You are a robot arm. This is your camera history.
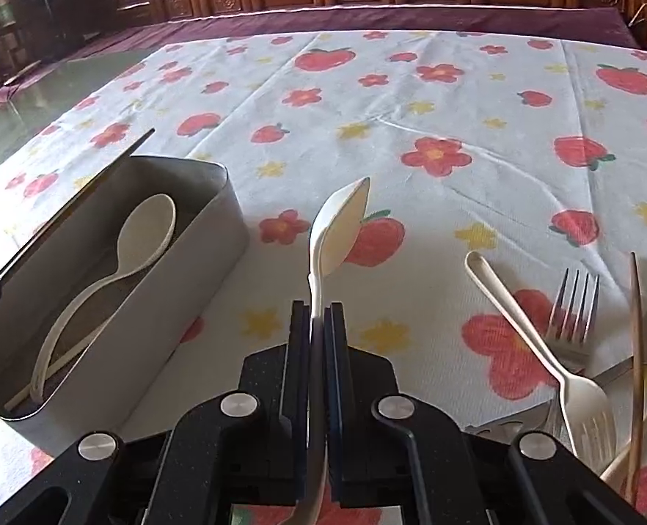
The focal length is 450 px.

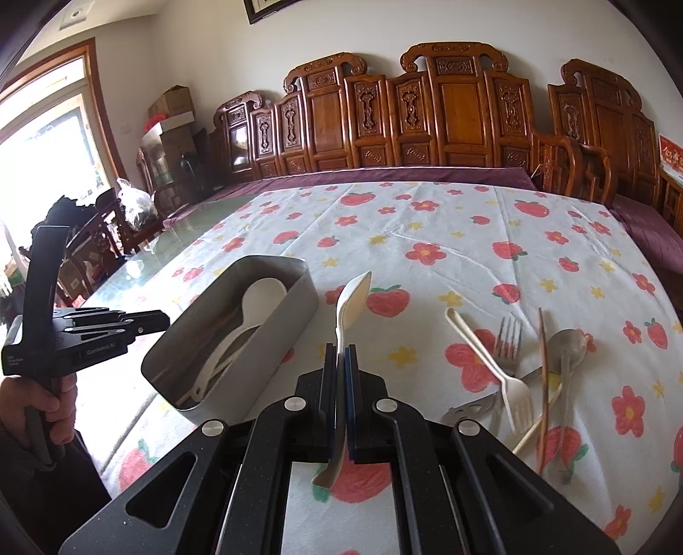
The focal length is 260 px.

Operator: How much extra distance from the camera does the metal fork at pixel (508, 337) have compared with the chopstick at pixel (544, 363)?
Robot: 4.0 centimeters
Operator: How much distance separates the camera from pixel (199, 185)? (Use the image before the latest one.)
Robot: 30.8 centimeters
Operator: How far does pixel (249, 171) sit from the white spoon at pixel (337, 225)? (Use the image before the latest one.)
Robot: 23.6 centimeters
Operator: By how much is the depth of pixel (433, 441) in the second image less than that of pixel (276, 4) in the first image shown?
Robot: 120.4 centimeters
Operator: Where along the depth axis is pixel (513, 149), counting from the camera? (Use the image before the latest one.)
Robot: 34.0 centimeters
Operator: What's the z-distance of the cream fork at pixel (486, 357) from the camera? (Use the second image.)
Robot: 20.2 centimeters
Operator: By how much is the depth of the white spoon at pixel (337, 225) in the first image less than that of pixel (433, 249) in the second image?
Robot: 19.5 centimeters
